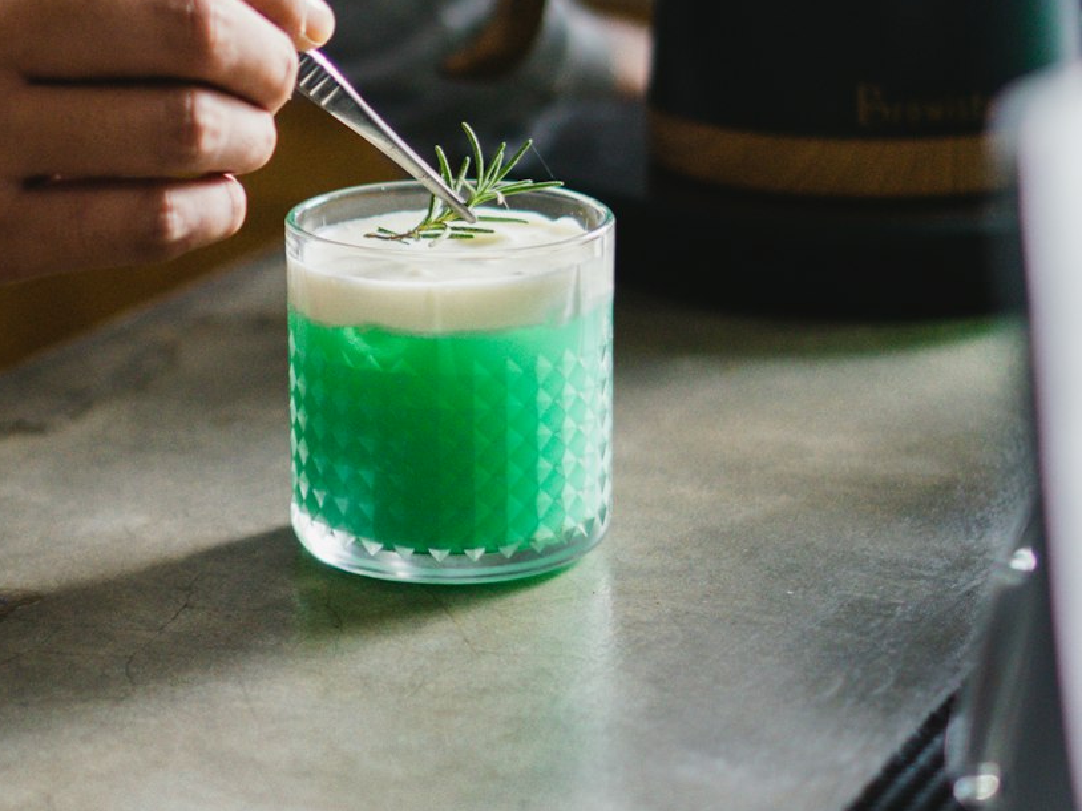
- Between the clear glass tumbler seen at (449, 387) and the gold band on kettle seen at (824, 162), what's the distance in inches?
- 9.3 inches.
- Measure the spot at (1048, 11) to the spot at (774, 138), straight line. (Unit: inches)
- 3.9 inches.
- I want to know how far the spot at (799, 168) is from the spot at (828, 237). (Unit: inches)
- 1.0 inches.
- Which is closer to the camera if you compare the gold band on kettle seen at (824, 162) and the clear glass tumbler seen at (449, 387)?
- The clear glass tumbler.
- how about the spot at (774, 138), is it farther than 26 inches from the camera
Write 1 for yes and 0 for no.
- 1
- please estimate depth for the spot at (1048, 11)
(Unit: inches)
- 42.1 inches.
- If I'm looking through this camera, how far away is the spot at (828, 237) in inches?
- 41.7 inches.
